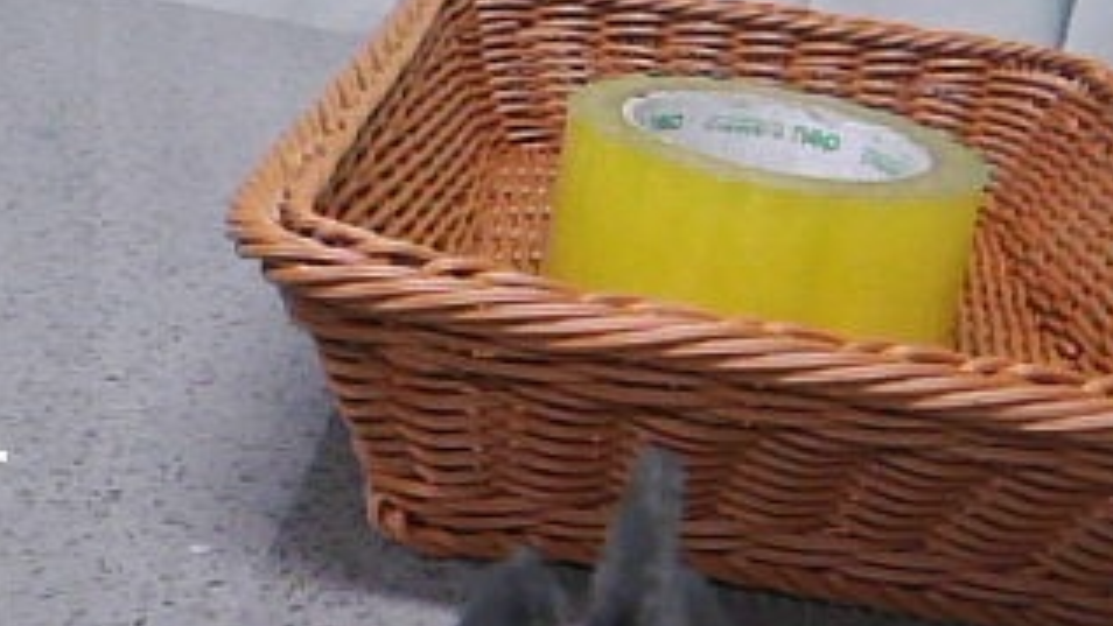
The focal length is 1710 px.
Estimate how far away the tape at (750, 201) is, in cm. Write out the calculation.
Real size: about 10.3 cm
Edge pixels: (562, 166), (968, 239)
Size in the image = sqrt((968 - 562)^2 + (239 - 166)^2) = 413 px
Distance = focal length * real size / size in the image = 1710 * 10.3 / 413 = 42.6 cm
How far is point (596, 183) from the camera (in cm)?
42.2
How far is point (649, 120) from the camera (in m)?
0.47
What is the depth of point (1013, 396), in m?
0.29
